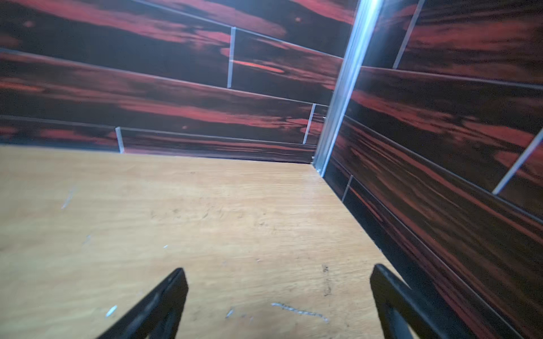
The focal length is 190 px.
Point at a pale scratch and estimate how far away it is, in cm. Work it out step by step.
Pixel: (276, 304)
Edges: (273, 303), (328, 319)
Size in the image = sqrt((328 - 273)^2 + (319 - 303)^2) = 57 px
Real size: about 6.3 cm
Distance = focal length * real size / size in the image = 190 * 6.3 / 57 = 21.0 cm
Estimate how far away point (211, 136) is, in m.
0.478
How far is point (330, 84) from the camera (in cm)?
49.5
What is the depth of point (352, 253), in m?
0.302
